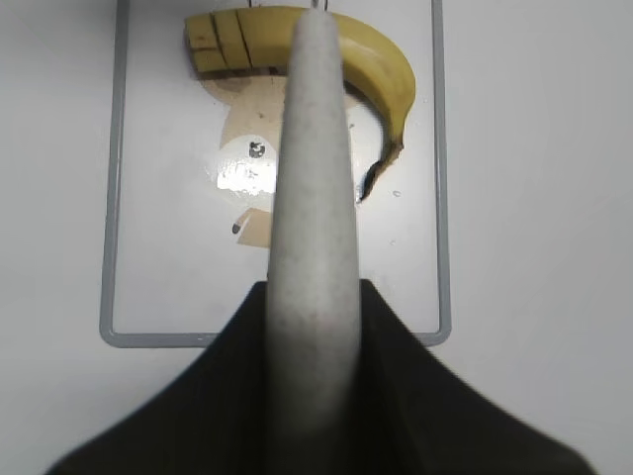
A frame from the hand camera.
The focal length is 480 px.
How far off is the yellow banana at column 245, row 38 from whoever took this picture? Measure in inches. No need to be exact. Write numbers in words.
Twelve inches

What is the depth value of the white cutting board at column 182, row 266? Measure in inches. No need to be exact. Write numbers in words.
Thirteen inches

